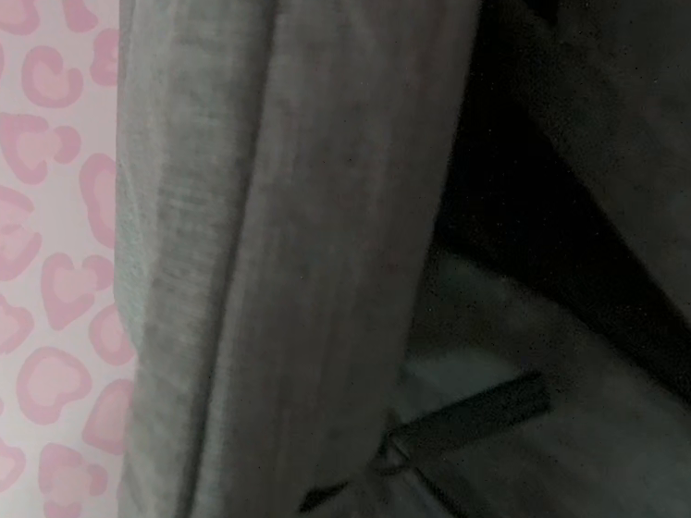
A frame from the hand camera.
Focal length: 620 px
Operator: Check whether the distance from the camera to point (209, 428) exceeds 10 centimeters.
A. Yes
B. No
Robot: B
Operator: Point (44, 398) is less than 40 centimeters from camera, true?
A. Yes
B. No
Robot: B
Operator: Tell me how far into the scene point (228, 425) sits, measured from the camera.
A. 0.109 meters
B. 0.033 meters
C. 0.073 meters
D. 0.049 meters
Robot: C
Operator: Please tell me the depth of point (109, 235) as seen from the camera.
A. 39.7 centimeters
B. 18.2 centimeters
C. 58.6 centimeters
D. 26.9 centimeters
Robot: C
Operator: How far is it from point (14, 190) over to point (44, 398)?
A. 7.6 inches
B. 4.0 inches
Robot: A
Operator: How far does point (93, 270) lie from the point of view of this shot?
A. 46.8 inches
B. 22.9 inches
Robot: B
